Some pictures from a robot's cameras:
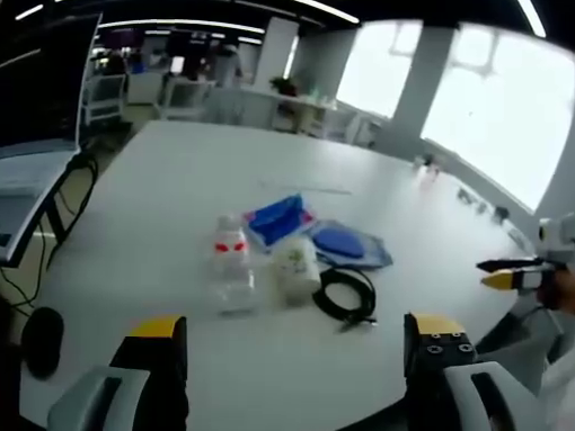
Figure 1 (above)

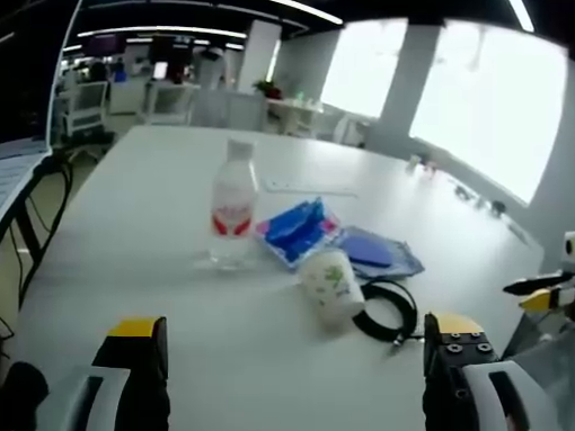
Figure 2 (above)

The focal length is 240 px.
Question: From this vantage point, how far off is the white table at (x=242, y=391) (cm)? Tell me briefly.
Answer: About 18.3 cm from the camera.

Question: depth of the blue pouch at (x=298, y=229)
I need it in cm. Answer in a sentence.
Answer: That's 38.4 cm.

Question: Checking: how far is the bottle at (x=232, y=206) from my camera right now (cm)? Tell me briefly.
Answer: Maybe 26.5 cm.

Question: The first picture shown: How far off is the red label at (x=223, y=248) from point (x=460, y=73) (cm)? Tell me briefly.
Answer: About 319.2 cm, straight-line.

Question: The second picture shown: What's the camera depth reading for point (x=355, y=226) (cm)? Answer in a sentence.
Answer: It's roughly 51.8 cm from the lens.

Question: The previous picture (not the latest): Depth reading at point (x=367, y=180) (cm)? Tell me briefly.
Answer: Depth: 90.7 cm.

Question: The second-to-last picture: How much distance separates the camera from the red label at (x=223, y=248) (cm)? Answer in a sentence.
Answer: The camera is 33.8 cm from the red label at (x=223, y=248).

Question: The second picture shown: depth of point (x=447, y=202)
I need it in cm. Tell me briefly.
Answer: About 94.6 cm.

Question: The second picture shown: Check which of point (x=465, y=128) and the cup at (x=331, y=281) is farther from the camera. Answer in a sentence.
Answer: Point (x=465, y=128) is further away.

